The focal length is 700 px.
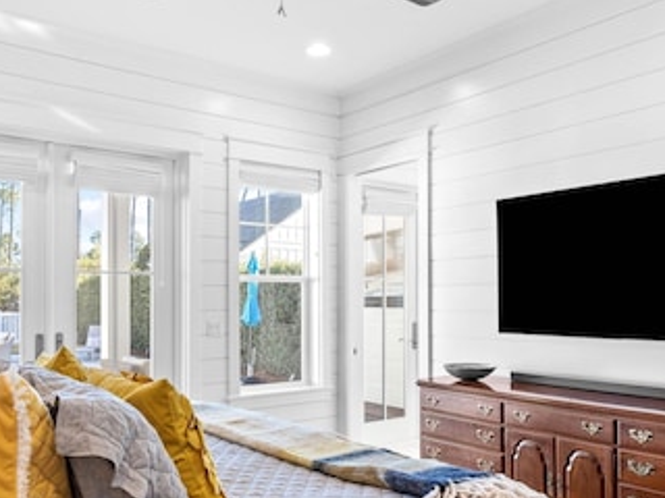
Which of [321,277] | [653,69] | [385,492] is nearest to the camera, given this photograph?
[385,492]

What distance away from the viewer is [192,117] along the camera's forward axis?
4.34m

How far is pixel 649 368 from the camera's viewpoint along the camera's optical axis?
10.6ft

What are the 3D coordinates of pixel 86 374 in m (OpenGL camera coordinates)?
(-0.66, -0.34, -1.82)

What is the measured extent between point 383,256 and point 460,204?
115 cm

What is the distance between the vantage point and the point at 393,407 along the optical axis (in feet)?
17.1

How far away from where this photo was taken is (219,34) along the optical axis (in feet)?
12.9

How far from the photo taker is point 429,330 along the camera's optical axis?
428cm

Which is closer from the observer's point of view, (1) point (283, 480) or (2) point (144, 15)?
(1) point (283, 480)

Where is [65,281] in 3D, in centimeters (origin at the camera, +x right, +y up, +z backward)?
(-151, -19, -386)

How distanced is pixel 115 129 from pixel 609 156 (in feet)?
8.62

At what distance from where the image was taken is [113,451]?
108 cm

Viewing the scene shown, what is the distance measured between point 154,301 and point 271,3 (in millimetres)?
1859

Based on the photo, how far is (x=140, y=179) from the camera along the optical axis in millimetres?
4246

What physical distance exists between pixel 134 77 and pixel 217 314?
4.88 ft

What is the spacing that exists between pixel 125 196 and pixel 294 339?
1.53 meters

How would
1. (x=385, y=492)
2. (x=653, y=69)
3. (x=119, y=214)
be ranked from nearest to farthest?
(x=385, y=492) → (x=653, y=69) → (x=119, y=214)

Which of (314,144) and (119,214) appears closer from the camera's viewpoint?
(119,214)

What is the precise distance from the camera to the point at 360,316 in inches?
197

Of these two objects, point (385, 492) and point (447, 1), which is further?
point (447, 1)

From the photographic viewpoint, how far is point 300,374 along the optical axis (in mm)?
4892

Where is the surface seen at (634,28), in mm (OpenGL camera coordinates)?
(1383, 1006, -3430)

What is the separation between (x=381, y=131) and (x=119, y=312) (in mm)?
2057
